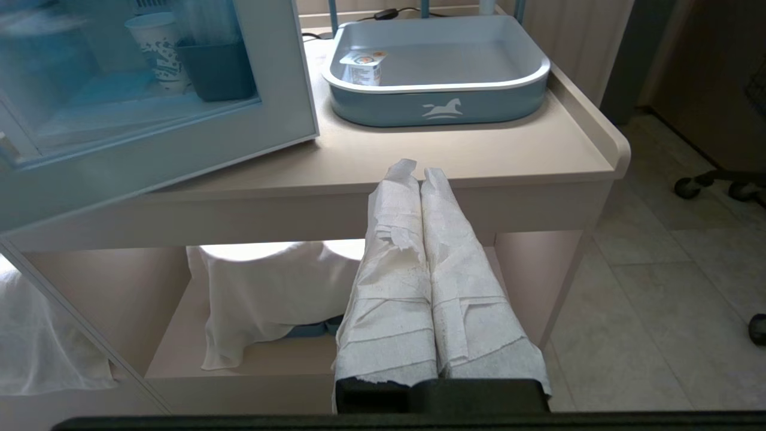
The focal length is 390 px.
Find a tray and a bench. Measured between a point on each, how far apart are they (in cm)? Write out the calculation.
Tray: pixel (440, 102), depth: about 53.4 cm
Bench: pixel (479, 161), depth: about 48.1 cm
Offset in the image plane: about 9.9 cm
Depth offset = 53.4 - 48.1 = 5.3 cm
Distance = sqrt(offset in the image plane^2 + depth offset^2) = sqrt(9.9^2 + 5.3^2) = 11.2 cm
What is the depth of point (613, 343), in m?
1.24
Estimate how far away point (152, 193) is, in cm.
47.5
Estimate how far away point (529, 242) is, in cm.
74.4
